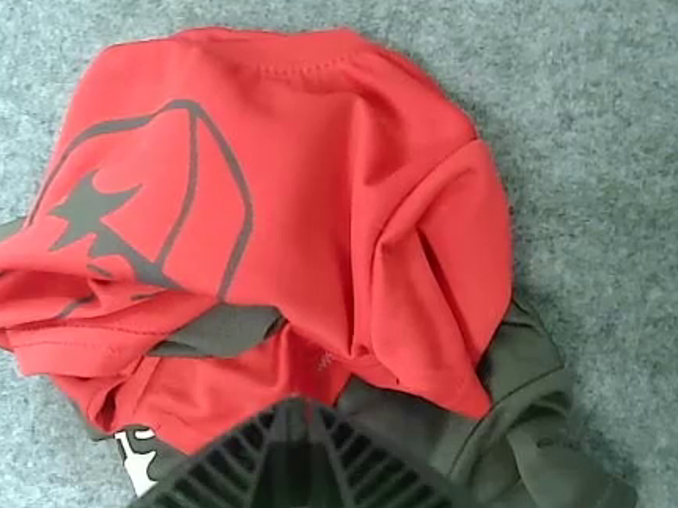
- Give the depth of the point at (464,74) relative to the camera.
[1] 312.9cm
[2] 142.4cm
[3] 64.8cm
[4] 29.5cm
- 4
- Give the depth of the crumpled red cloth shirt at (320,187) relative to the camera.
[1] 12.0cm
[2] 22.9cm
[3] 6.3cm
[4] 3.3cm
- 2
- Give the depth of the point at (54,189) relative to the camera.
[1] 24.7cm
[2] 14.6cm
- 1
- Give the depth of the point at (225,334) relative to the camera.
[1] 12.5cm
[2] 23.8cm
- 2
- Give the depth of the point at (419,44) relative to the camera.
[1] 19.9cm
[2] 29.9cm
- 2
